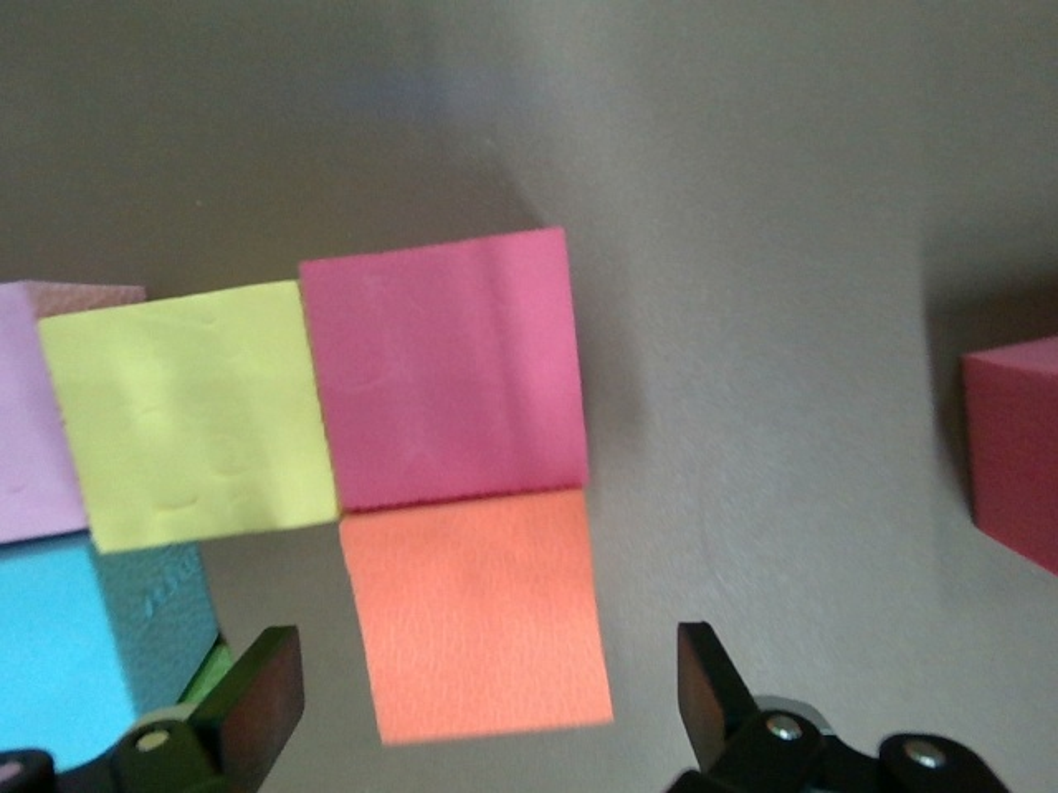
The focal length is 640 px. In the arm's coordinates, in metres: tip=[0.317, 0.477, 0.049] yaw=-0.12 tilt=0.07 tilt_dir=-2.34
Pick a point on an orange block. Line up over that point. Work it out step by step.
Orange block: pixel (481, 613)
Spot straight below the gripper: (490, 631)
Error right in the image ≈ -0.001 m
Error up in the image ≈ 0.010 m
Image right, in the arm's axes = (cos(yaw), sin(yaw)) = (cos(-0.12), sin(-0.12)) = (0.993, -0.120)
Image up, in the arm's axes = (-sin(yaw), cos(yaw)) = (0.120, 0.993)
Move = error right × image right + error up × image up = -0.001 × (0.993, -0.120) + 0.010 × (0.120, 0.993) = (0.000, 0.010) m
Goal = tip + move = (0.317, 0.477) + (0.000, 0.010) = (0.317, 0.487) m
Length of the move = √(0.000² + 0.010²) = 0.010 m
Lined up to begin with (within 0.02 m)? 0.010 < 0.02, so yes
